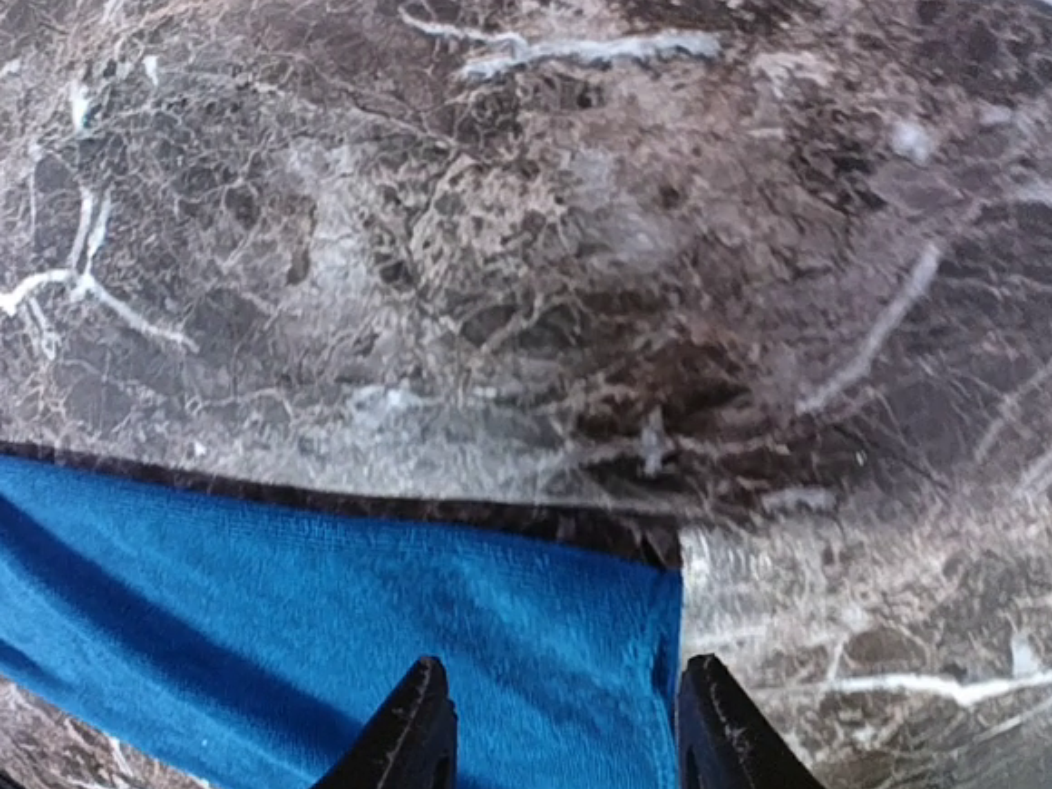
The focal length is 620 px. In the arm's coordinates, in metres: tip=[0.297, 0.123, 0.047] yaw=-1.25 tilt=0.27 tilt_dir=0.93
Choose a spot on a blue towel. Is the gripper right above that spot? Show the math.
Blue towel: at (231, 637)
Going straight down, the gripper lands at: (587, 595)
Error right in the picture: about -0.099 m
Error up in the picture: about -0.032 m
Picture right, in the arm's axes = (cos(yaw), sin(yaw)) = (cos(-1.25), sin(-1.25)) = (0.315, -0.949)
Picture up, in the arm's axes = (-sin(yaw), cos(yaw)) = (0.949, 0.315)
Move = error right * picture right + error up * picture up = -0.099 * (0.315, -0.949) + (-0.032) * (0.949, 0.315) = (-0.062, 0.084) m
New position = tip + move = (0.297, 0.123) + (-0.062, 0.084) = (0.235, 0.207) m
Distance to move = sqrt((-0.062)^2 + 0.084^2) = 0.104 m
Lined up (within 0.02 m)? 0.104 >= 0.02, so no
